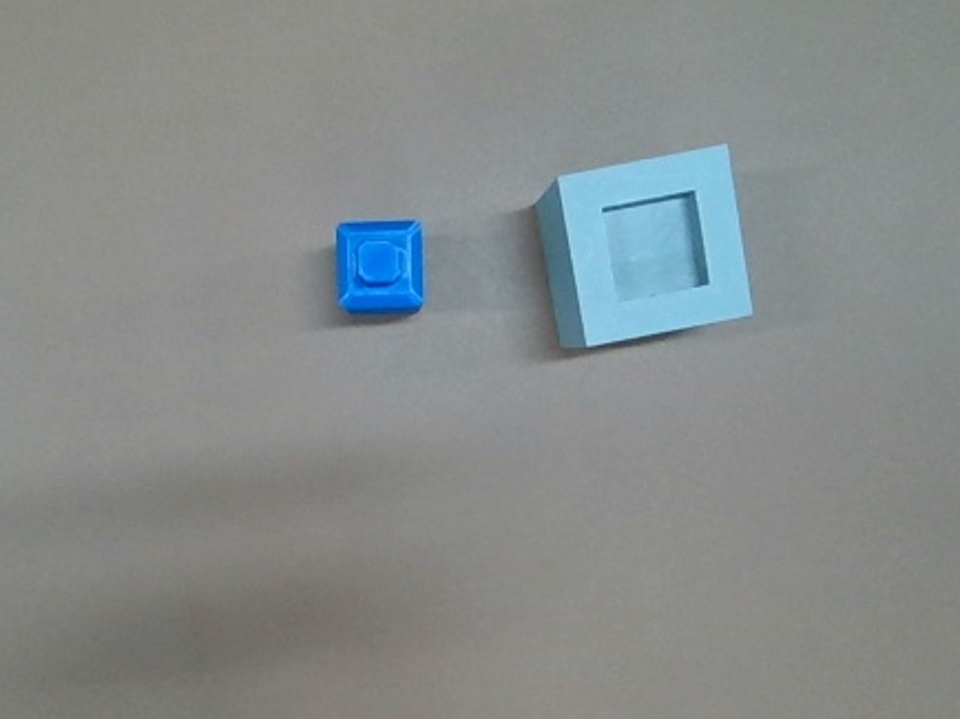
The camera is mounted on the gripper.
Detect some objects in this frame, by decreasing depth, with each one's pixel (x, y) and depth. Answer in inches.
small blue block: [381, 266]; 17.9 in
small blue block: [635, 248]; 17.8 in

